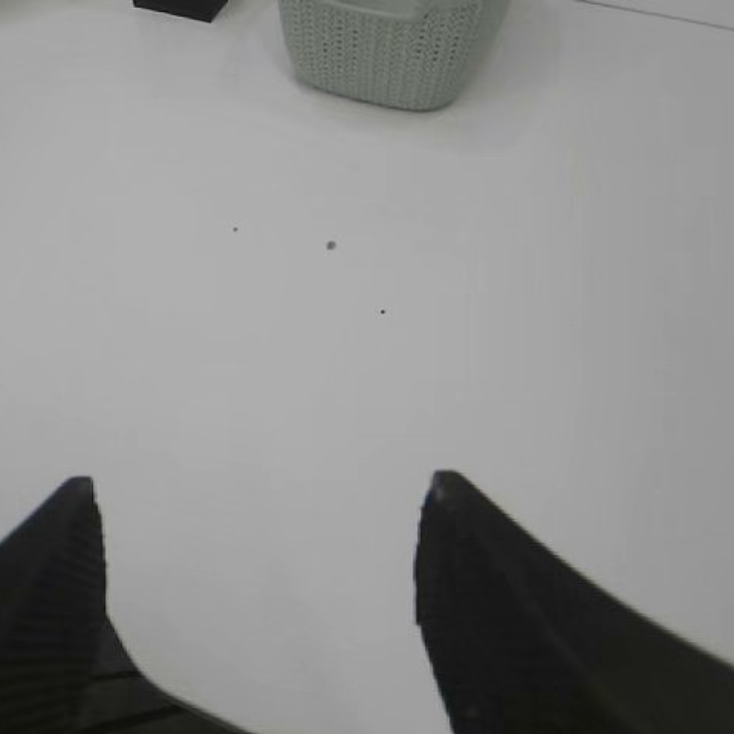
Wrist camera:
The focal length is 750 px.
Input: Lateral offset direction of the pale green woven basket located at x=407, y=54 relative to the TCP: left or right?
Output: right
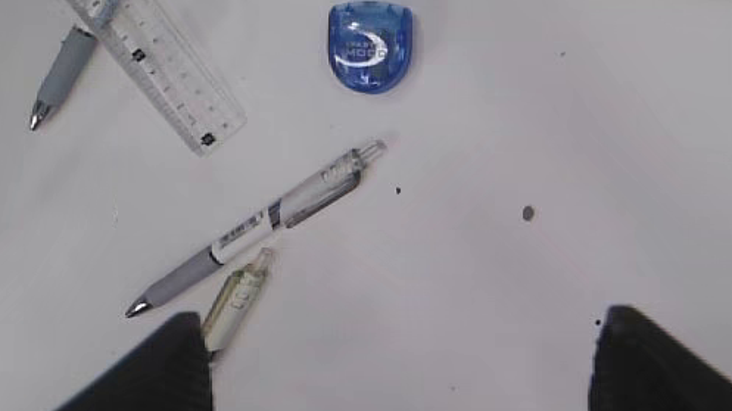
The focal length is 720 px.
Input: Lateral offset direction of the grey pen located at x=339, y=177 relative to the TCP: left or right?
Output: left
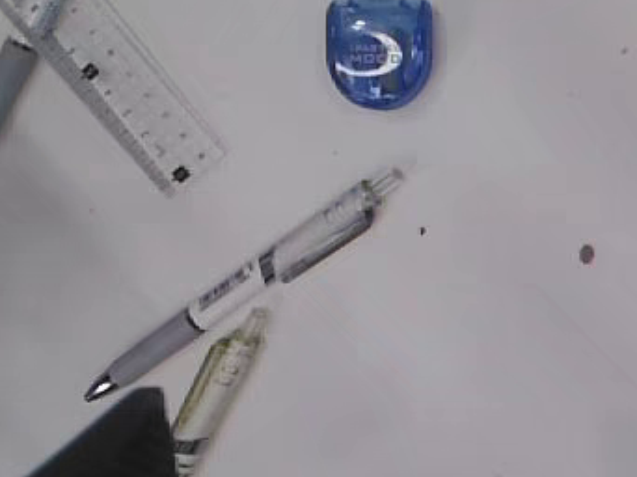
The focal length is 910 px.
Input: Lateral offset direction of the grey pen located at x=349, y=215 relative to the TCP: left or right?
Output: left
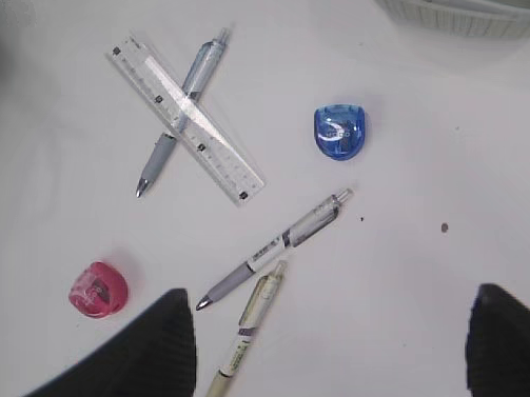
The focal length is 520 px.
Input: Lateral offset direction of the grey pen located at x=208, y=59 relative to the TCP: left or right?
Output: left
